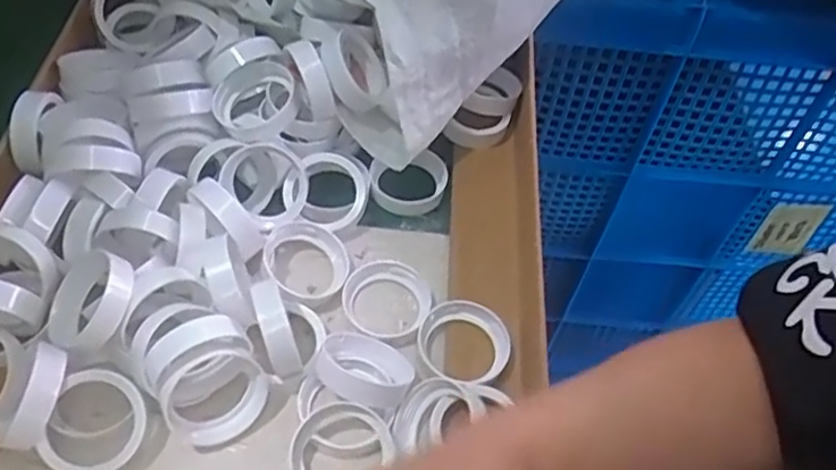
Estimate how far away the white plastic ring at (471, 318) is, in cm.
42.8
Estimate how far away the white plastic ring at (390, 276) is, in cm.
45.2
